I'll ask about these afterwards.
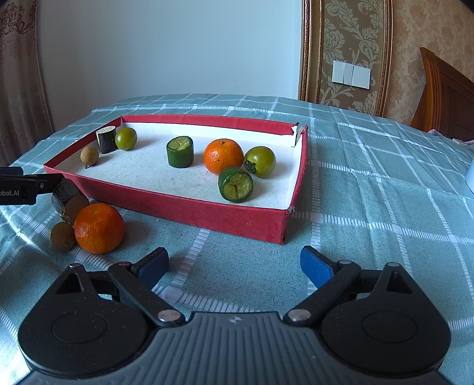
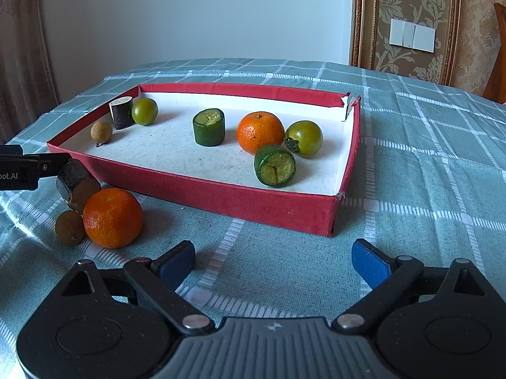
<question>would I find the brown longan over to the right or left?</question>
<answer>Left.</answer>
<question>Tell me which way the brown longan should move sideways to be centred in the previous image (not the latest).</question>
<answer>Right.</answer>
